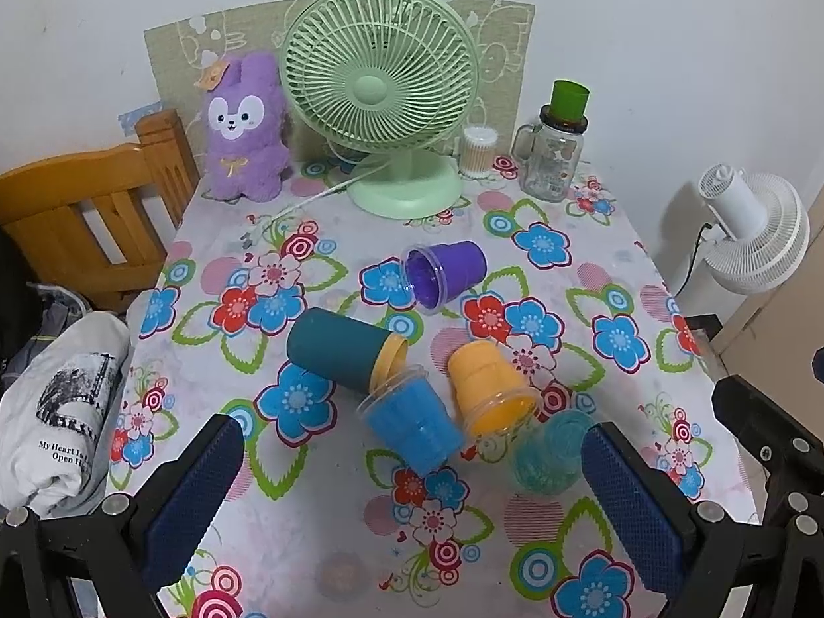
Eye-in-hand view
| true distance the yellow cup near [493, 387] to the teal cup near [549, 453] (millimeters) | 76 |
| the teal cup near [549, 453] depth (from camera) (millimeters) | 287 |
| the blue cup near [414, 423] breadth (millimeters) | 61 |
